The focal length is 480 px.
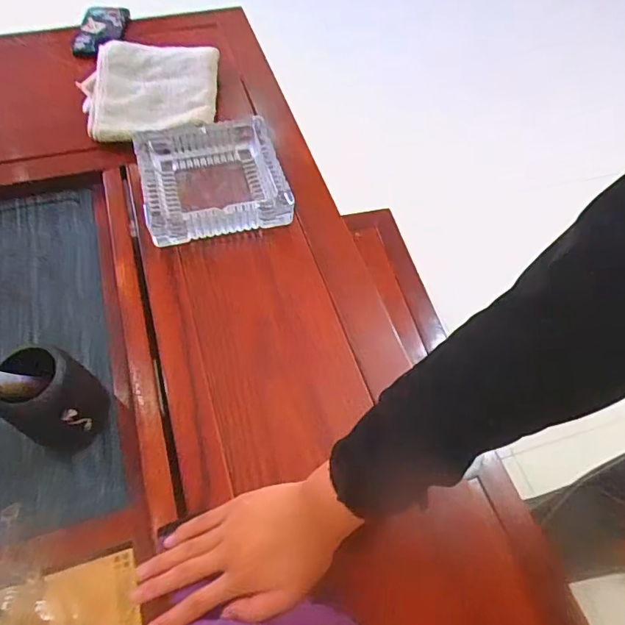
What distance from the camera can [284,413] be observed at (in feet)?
1.614

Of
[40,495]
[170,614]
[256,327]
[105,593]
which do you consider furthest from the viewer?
[256,327]

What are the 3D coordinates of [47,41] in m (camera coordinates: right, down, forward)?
(-0.498, -0.509, 0.908)

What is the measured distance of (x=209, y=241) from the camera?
0.600m

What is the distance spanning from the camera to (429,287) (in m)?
1.026

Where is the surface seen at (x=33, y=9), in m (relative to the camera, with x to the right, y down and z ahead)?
(-0.643, -0.698, 1.114)

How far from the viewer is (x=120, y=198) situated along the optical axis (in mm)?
642

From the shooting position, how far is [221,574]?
38.4 cm

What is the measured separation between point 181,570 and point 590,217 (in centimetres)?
38.3

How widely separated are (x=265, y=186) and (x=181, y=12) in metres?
0.651

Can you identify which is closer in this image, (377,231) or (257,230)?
(257,230)

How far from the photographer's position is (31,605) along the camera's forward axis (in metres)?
0.399

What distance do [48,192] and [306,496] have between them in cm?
56.8

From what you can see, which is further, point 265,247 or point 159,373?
point 265,247

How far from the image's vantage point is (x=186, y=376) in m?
0.508

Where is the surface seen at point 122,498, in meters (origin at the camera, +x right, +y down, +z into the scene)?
(-0.179, 0.175, 0.456)

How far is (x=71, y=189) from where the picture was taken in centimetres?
69.1

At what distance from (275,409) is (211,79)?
52.8cm

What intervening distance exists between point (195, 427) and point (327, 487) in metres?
0.155

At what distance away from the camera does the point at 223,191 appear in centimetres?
65.7

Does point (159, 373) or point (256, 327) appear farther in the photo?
point (256, 327)

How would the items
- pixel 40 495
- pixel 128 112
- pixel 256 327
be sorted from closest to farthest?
pixel 40 495 < pixel 256 327 < pixel 128 112

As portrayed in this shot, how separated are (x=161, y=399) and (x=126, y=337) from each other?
0.277 ft
